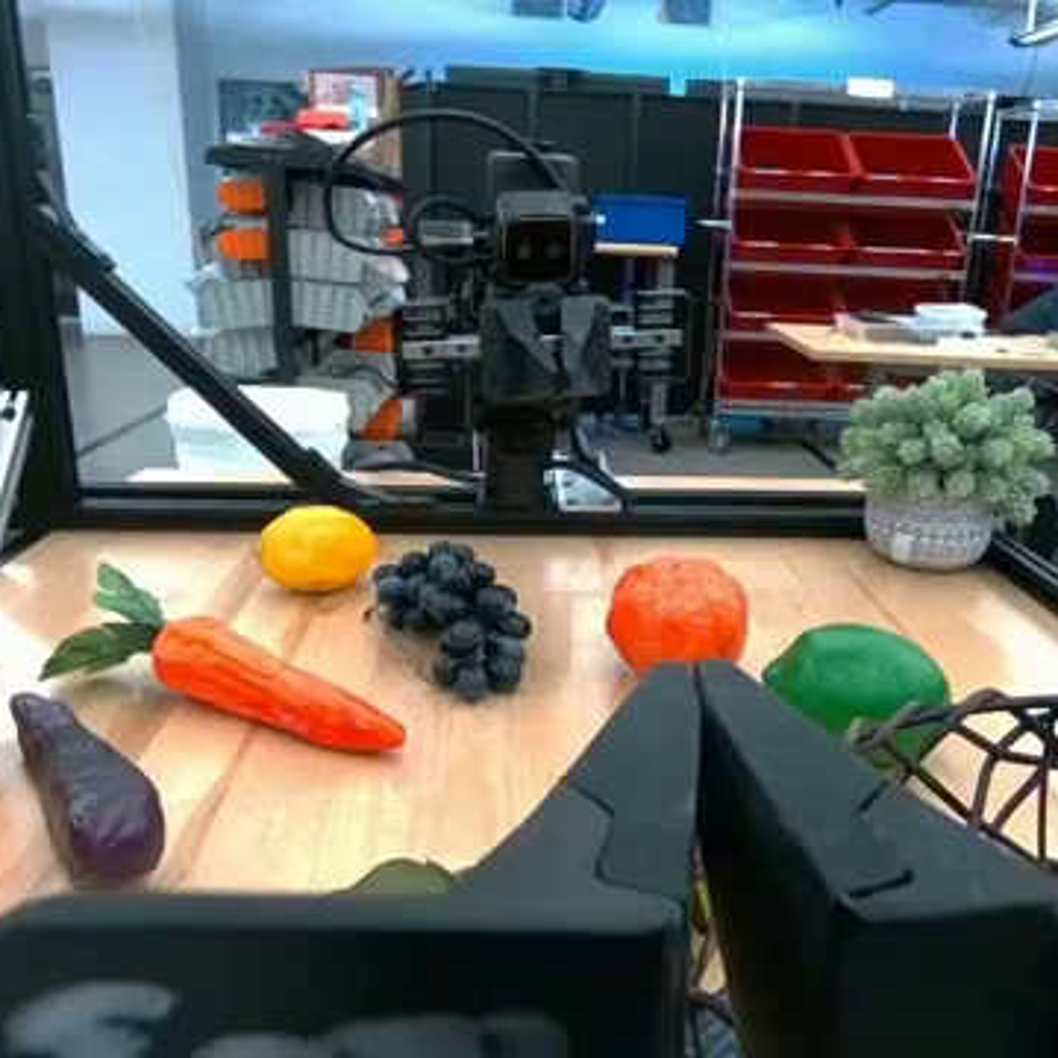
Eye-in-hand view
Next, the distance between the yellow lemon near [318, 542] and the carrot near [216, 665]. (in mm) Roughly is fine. approx 155 mm
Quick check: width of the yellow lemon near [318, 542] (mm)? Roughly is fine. About 74 mm.
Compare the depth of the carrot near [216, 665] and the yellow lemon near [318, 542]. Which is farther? I think the yellow lemon.
